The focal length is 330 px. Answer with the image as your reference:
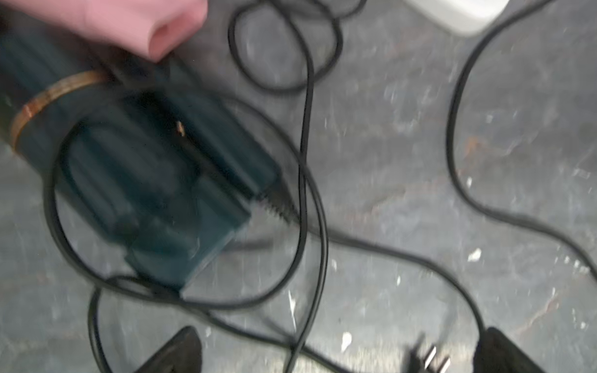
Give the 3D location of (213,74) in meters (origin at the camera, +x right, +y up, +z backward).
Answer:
(-0.063, 0.081, -0.254)

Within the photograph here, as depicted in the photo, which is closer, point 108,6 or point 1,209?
point 108,6

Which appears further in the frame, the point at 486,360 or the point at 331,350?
the point at 331,350

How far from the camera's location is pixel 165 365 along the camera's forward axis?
0.280ft

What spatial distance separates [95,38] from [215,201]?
121 millimetres

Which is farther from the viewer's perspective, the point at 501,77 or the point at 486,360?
the point at 501,77

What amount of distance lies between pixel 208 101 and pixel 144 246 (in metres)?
0.092

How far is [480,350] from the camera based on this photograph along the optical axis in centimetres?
9.0

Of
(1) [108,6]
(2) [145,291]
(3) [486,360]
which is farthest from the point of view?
(2) [145,291]

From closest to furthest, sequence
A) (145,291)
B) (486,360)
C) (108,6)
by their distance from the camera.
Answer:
(486,360)
(108,6)
(145,291)

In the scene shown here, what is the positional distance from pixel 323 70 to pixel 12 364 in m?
0.280

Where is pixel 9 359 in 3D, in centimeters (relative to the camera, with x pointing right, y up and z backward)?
(-18.5, -10.3, -25.2)

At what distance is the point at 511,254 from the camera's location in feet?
0.825

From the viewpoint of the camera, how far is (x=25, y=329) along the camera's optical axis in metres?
0.253

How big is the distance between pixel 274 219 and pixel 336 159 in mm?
63

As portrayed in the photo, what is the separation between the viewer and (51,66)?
0.633ft

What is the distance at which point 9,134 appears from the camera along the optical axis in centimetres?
19.8

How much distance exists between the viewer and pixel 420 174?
25.3cm

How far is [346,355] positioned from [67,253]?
186 millimetres

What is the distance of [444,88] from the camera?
0.254m

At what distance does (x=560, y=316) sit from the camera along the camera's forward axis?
250mm

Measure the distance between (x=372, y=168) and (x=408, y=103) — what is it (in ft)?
0.193

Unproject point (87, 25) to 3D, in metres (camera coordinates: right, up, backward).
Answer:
(-0.125, 0.092, -0.209)
